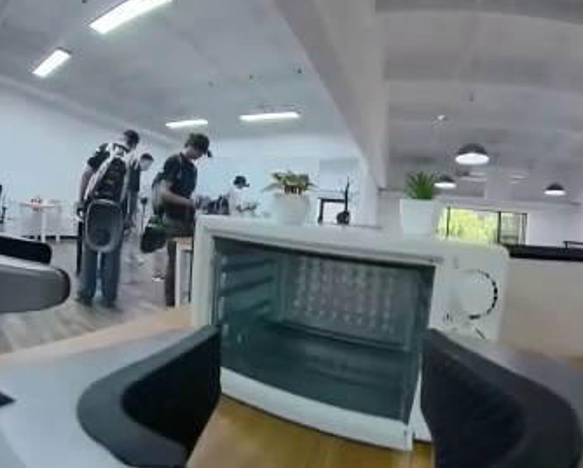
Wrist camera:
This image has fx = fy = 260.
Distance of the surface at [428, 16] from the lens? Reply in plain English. 2.15 meters or so.
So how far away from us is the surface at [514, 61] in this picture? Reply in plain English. It's about 2.40 meters away.
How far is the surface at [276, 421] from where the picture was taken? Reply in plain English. 0.32 meters, roughly.
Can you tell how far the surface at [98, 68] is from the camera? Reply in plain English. Around 3.73 meters.
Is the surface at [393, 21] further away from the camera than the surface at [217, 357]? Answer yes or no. yes
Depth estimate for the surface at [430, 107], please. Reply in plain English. That's 3.91 meters.
